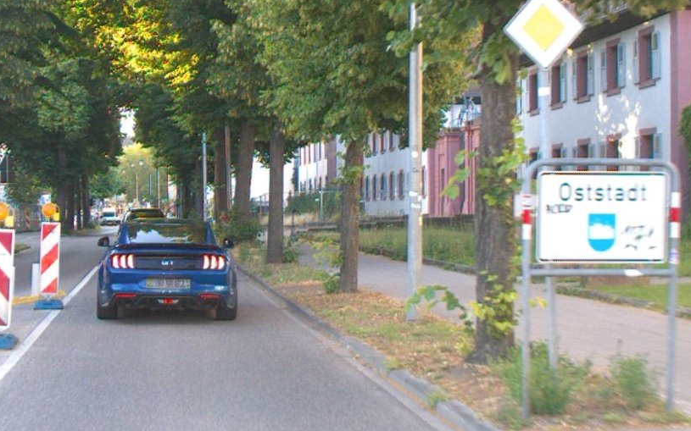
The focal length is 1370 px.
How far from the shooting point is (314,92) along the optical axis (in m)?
21.6

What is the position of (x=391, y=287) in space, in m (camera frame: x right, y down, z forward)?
(0.76, 1.16, 23.34)

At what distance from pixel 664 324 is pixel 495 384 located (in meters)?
5.54

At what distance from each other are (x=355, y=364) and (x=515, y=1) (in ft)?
12.8

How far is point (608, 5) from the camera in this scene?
1270 cm

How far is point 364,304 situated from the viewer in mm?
19820

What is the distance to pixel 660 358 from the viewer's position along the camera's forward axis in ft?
42.3

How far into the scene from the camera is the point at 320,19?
64.1 ft

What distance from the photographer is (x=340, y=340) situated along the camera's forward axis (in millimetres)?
15719

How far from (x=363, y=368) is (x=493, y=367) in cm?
201

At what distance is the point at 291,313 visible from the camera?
19.8 meters

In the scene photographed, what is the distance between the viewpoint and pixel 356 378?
12.4m

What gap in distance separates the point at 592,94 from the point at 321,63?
95.1 ft

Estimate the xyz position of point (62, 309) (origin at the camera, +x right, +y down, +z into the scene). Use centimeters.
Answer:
(-426, 135, 2030)

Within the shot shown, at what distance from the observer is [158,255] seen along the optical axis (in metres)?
17.6

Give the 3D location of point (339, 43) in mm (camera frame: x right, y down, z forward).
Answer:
(-98, -2468, 20641)
